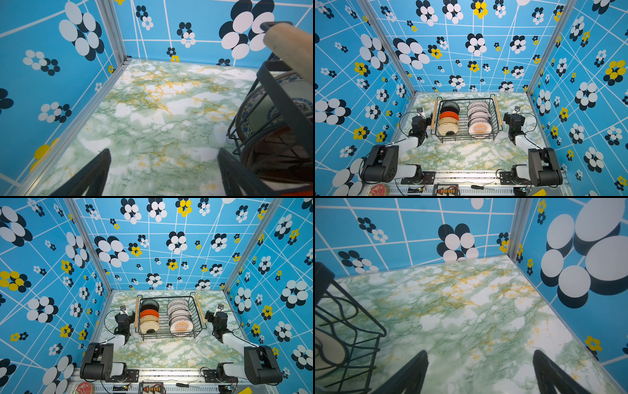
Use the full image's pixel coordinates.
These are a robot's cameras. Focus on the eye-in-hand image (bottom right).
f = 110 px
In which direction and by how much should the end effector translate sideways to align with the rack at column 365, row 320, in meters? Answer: 0.259 meters left
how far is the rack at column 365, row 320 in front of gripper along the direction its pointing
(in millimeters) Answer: 134 millimeters
